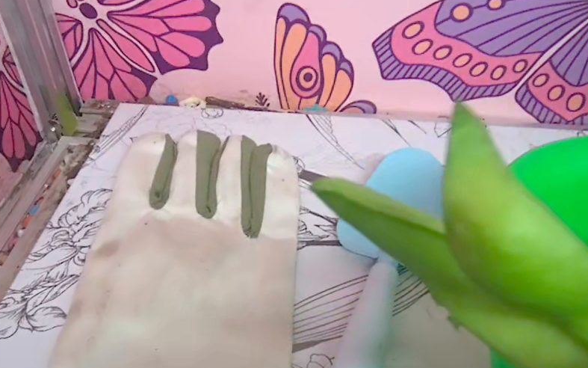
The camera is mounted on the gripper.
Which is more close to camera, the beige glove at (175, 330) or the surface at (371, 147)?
The beige glove at (175, 330)
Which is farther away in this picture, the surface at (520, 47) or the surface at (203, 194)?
The surface at (520, 47)
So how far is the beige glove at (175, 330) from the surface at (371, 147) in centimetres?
21.0 cm
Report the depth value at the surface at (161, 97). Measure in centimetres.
48.8 cm
